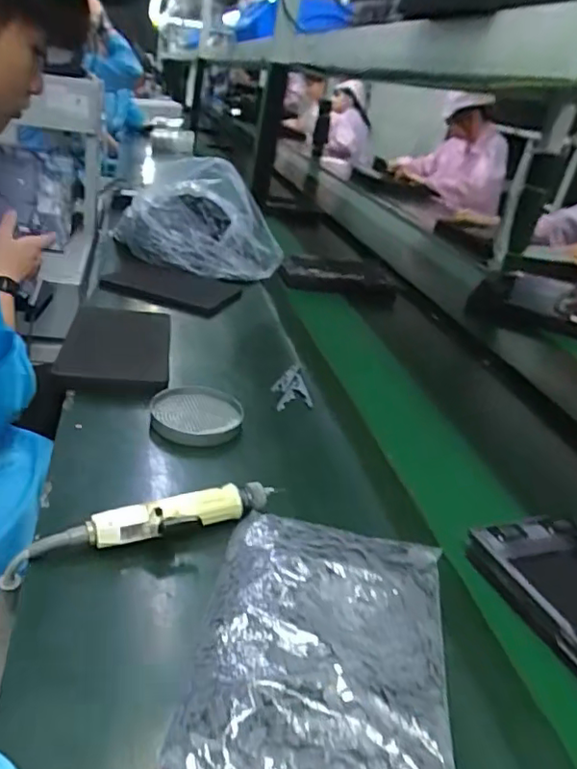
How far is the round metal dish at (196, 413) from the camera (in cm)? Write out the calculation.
Opposite edges: (149, 417), (244, 417)
Real size ~ 11.7 cm
Apparent size = 244 - 149 = 95 px
Focal length ~ 600 px
Distance from the camera = focal length * real size / apparent size = 600 * 11.7 / 95 = 73.9 cm
